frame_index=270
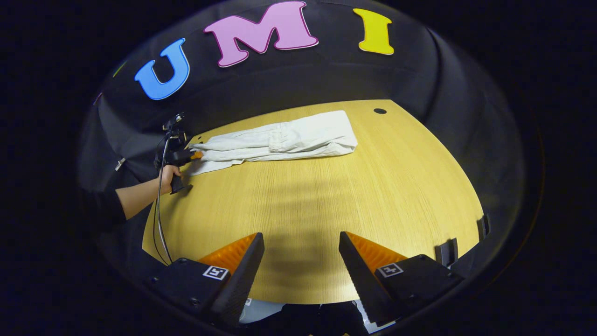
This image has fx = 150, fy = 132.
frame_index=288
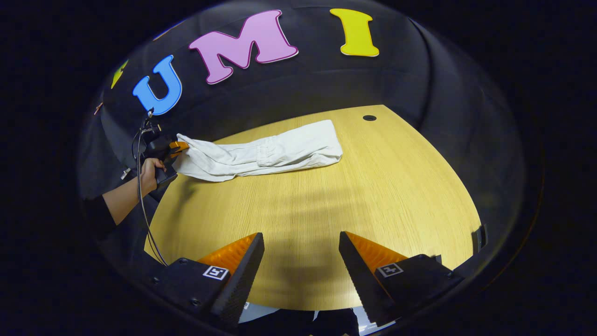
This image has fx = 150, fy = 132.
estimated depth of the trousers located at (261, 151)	468mm
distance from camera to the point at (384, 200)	270mm
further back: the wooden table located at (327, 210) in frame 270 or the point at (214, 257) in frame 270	The wooden table located at (327, 210) in frame 270
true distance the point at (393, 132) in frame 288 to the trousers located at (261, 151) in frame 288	444mm
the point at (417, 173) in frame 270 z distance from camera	284mm
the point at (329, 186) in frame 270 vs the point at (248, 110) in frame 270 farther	The point at (248, 110) in frame 270
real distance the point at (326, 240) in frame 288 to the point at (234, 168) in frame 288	383mm
